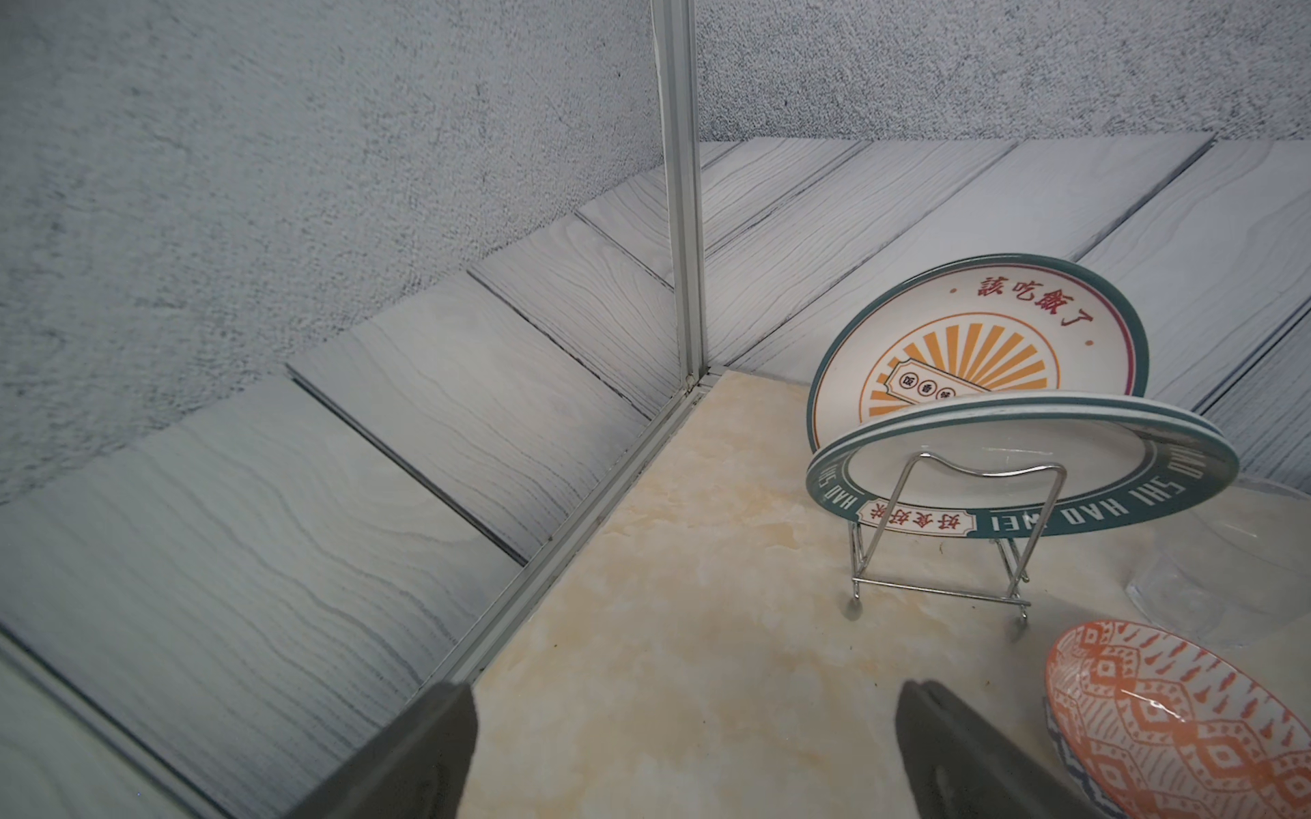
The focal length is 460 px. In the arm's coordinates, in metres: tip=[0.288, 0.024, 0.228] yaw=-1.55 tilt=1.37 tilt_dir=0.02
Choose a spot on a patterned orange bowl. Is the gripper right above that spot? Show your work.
Patterned orange bowl: pixel (1169, 716)
Spot straight below the gripper: below the image
Error right in the image ≈ 0.276 m
Error up in the image ≈ 0.065 m
Image right, in the arm's axes = (cos(yaw), sin(yaw)) = (cos(-1.55), sin(-1.55)) = (0.021, -1.000)
Image up, in the arm's axes = (-sin(yaw), cos(yaw)) = (1.000, 0.021)
Move = error right × image right + error up × image up = 0.276 × (0.021, -1.000) + 0.065 × (1.000, 0.021) = (0.071, -0.275) m
Target = tip + move = (0.288, 0.024) + (0.071, -0.275) = (0.359, -0.251) m
Length of the move = √(0.071² + (-0.275)²) = 0.284 m
Lined up (within 0.02 m)? 0.284 ≥ 0.02, so no
